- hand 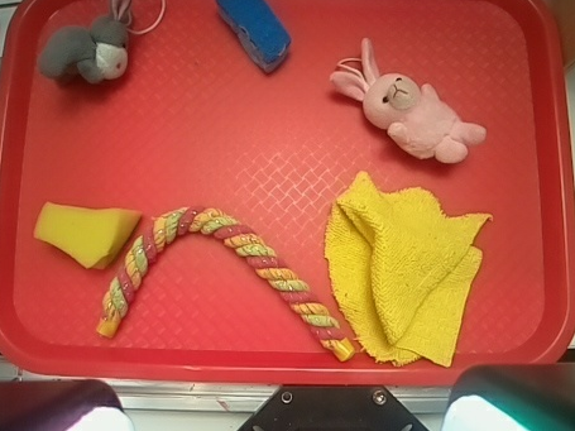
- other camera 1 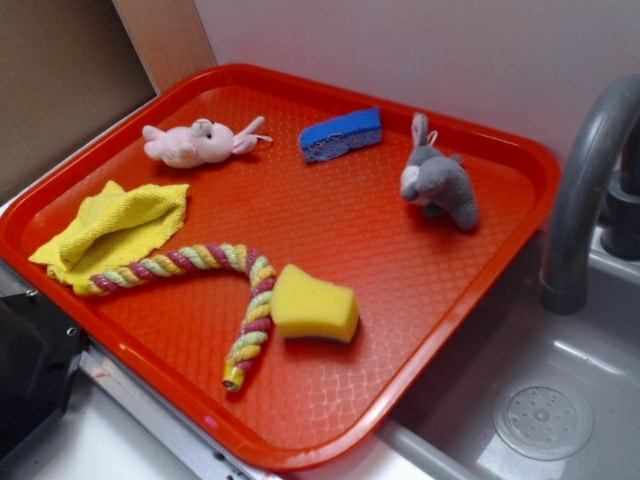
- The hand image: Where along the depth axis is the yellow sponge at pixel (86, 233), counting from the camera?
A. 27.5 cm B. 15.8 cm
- A
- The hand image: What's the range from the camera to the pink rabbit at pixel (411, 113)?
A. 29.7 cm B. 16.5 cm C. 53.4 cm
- A
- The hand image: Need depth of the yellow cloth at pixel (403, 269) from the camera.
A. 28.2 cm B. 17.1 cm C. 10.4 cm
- A
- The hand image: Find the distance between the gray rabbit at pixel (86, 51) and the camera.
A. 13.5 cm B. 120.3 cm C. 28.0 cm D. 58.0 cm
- C
